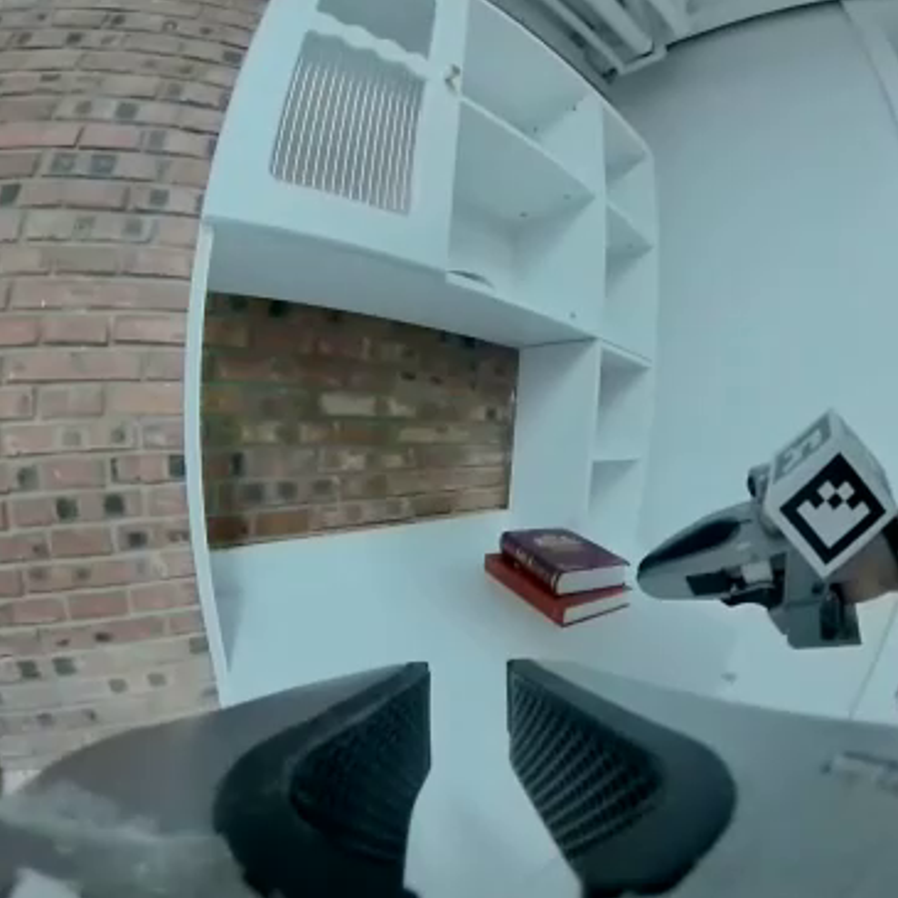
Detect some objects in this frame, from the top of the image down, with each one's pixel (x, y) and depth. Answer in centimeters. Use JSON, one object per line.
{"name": "red book", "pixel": [564, 562], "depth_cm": 61.5}
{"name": "red book", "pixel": [564, 611], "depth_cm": 55.4}
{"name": "white desk", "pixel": [298, 611], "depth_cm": 54.9}

